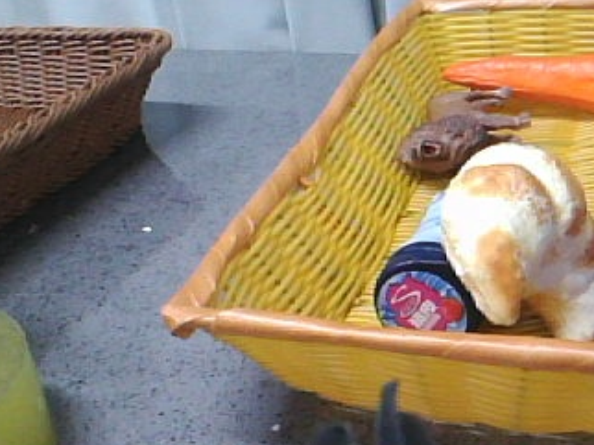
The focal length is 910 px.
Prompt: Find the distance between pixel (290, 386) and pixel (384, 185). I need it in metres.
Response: 0.157m

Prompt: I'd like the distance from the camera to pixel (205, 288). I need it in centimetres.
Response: 35.6cm

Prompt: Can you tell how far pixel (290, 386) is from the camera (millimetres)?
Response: 400mm

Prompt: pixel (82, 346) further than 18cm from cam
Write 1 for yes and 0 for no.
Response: 1

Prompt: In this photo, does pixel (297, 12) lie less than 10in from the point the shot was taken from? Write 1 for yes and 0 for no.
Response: 0

